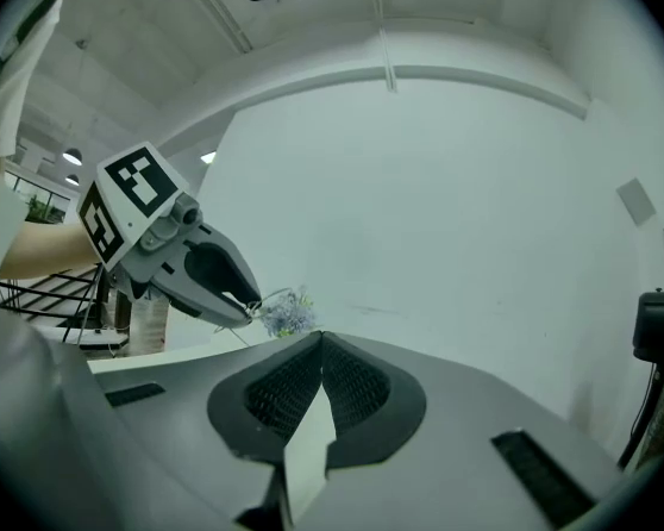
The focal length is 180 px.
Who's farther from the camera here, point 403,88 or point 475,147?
point 403,88
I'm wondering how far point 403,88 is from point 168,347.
approx. 1.727 metres
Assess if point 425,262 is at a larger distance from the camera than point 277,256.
no
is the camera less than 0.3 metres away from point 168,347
no
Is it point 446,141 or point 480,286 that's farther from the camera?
point 446,141
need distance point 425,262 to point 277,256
approx. 0.461 metres
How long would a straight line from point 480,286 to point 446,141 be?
approx. 0.499 metres
